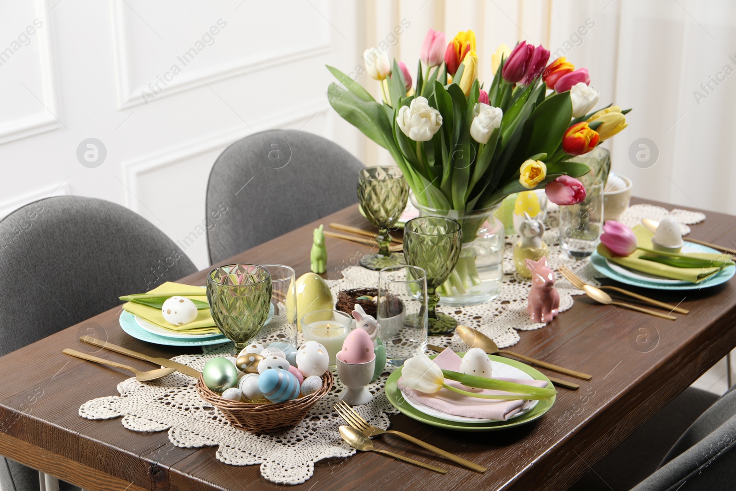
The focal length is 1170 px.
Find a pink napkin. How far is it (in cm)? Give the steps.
Position in the image: (467, 401)
Endpoints: (398, 382), (525, 404)
Span in the image = sqrt((525 - 398)**2 + (404 - 382)**2) = 129 px
Actual span ~ 16.4 cm
Distance from the camera = focal length * actual span / span in the image = 1170 * 16.4 / 129 = 148.7 cm
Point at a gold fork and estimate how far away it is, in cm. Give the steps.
Position in the image: (377, 431)
Endpoints: (333, 406), (484, 471)
Span in the image = sqrt((484 - 333)**2 + (471 - 406)**2) = 164 px
Actual span ~ 20.9 cm
Distance from the camera = focal length * actual span / span in the image = 1170 * 20.9 / 164 = 149.1 cm
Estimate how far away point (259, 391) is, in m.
1.435
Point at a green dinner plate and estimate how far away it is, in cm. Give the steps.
Position in the image: (469, 426)
Endpoints: (388, 401), (554, 401)
Span in the image = 554 - 388 = 166 px
Actual span ~ 21.0 cm
Distance from the camera = focal length * actual span / span in the image = 1170 * 21.0 / 166 = 148.0 cm
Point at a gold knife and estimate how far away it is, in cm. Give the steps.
Position in the image: (552, 378)
Endpoints: (427, 346), (578, 387)
Span in the image = sqrt((578 - 427)**2 + (387 - 346)**2) = 156 px
Actual span ~ 21.2 cm
Distance from the camera = focal length * actual span / span in the image = 1170 * 21.2 / 156 = 159.0 cm
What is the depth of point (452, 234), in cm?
168.2
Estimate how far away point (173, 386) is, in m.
1.580
